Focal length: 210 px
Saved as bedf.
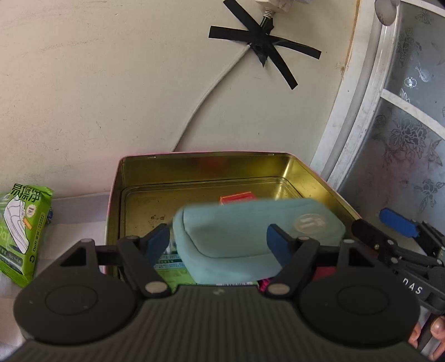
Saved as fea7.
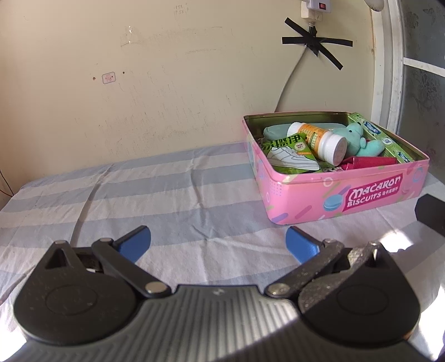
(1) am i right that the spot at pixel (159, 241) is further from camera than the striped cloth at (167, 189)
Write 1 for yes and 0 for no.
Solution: 0
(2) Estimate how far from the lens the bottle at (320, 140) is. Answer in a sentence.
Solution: From the lens, the bottle at (320, 140) is about 11.0 in away.
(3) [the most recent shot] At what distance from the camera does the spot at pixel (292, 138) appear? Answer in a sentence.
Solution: The z-distance from the camera to the spot at pixel (292, 138) is 11.4 in.
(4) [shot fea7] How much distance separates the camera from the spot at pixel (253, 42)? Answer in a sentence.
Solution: The distance from the camera to the spot at pixel (253, 42) is 14.5 in.
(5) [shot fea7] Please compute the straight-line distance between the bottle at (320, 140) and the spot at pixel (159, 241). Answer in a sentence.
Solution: The estimated distance from the spot at pixel (159, 241) to the bottle at (320, 140) is 10.3 in.
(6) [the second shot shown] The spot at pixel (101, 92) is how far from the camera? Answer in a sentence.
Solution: From where the picture was taken, the spot at pixel (101, 92) is about 14.9 in away.
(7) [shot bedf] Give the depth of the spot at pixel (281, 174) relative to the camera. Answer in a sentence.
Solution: The estimated depth of the spot at pixel (281, 174) from the camera is 14.7 in.
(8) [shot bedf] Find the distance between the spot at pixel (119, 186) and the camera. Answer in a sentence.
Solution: The distance between the lens and the spot at pixel (119, 186) is 9.6 in.
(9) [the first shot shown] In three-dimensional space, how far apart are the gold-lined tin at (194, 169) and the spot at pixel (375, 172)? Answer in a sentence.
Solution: The vector from the gold-lined tin at (194, 169) to the spot at pixel (375, 172) has a length of 15.5 in.
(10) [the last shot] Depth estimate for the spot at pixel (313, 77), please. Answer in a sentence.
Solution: The distance from the camera to the spot at pixel (313, 77) is 16.5 in.
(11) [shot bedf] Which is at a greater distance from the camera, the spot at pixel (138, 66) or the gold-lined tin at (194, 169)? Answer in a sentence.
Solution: Of the spot at pixel (138, 66) and the gold-lined tin at (194, 169), the camera is farther from the gold-lined tin at (194, 169).
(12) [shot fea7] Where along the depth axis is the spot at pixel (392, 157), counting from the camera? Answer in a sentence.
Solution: The spot at pixel (392, 157) is at a depth of 9.4 in.
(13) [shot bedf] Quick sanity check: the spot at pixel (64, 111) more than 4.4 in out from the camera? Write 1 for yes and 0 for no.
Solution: 1
